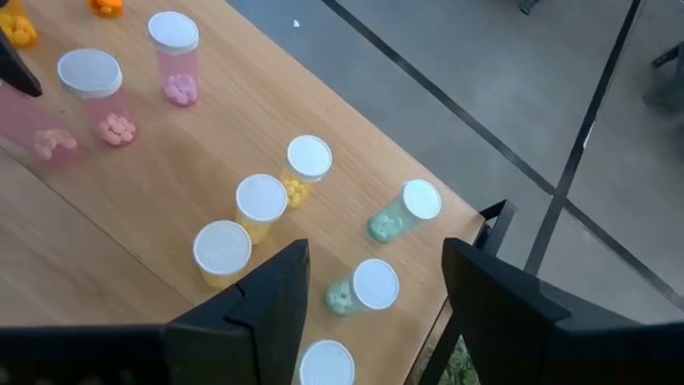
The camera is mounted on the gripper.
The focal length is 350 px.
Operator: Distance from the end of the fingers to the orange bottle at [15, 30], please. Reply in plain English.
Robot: 279 mm away.
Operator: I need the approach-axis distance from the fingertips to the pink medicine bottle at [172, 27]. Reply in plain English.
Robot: That'd be 125 mm.
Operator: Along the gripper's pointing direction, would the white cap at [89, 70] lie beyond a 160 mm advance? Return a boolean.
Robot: false
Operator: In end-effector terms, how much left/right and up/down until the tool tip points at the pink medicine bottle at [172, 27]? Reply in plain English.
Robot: The move is 113 mm to the left and 76 mm up.
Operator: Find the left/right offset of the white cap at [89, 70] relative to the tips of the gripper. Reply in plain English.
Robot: From here, 143 mm to the left.
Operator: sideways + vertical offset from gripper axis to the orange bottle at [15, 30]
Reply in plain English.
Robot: The sideways and vertical offset from the gripper's axis to the orange bottle at [15, 30] is 225 mm to the left and 76 mm up.
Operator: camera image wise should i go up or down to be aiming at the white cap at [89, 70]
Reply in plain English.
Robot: Up, toward the white cap at [89, 70].
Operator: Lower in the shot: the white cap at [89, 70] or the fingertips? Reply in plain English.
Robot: In the shot, the fingertips appear lower than the white cap at [89, 70].
